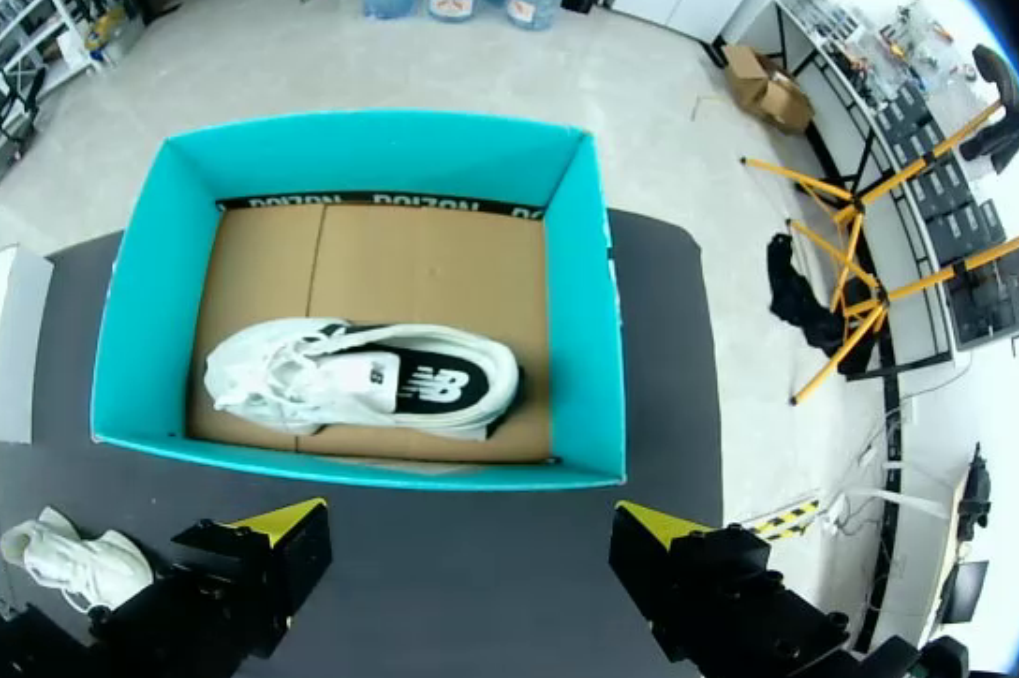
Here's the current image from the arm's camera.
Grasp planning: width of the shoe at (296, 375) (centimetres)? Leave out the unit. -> 7.8
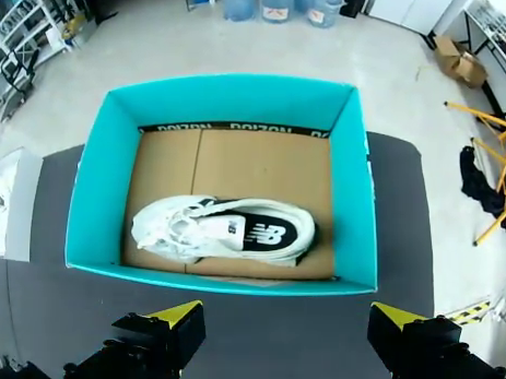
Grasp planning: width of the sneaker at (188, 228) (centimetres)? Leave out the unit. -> 7.4
